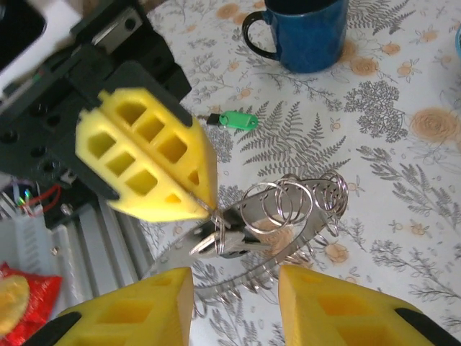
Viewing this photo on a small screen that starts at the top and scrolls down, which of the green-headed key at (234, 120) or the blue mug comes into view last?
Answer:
the green-headed key
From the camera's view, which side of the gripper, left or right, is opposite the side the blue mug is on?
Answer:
left
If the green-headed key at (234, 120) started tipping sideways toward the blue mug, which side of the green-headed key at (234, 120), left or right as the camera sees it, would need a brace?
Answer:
right
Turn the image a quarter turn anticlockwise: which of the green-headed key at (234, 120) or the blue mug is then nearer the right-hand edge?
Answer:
the green-headed key
